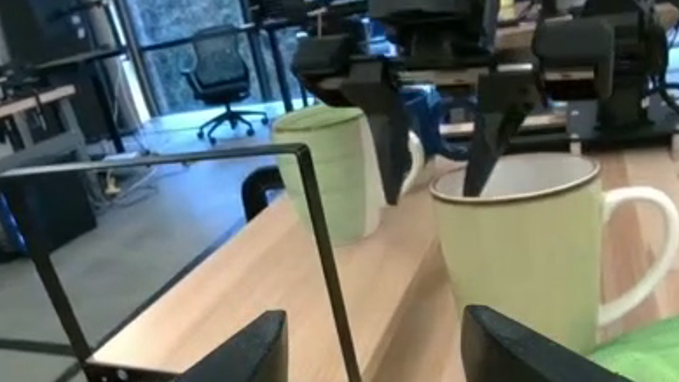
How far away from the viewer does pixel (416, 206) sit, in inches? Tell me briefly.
Relative to the camera, pixel (416, 206) sits at a depth of 20.9 inches.
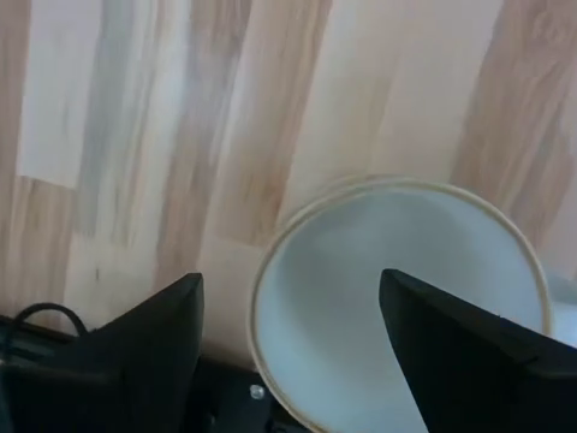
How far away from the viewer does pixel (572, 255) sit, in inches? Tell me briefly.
Relative to the camera, pixel (572, 255) sits at a depth of 9.6 inches.
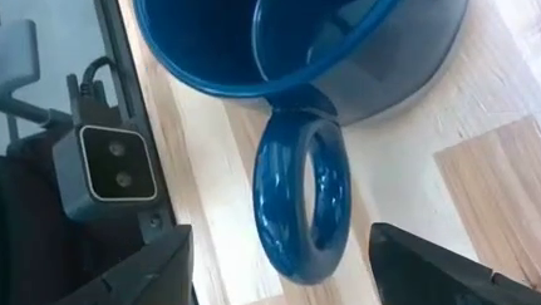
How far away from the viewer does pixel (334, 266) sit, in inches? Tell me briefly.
Relative to the camera, pixel (334, 266) sits at a depth of 5.6 inches.
